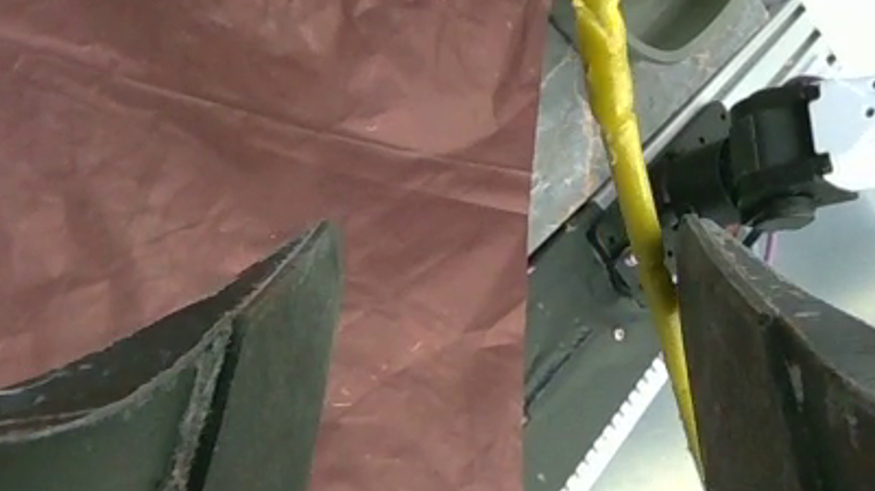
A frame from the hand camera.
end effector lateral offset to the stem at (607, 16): right 0.6 inches
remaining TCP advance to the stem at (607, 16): 0.3 inches
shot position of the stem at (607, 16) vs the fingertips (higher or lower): higher
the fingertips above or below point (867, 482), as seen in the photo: above
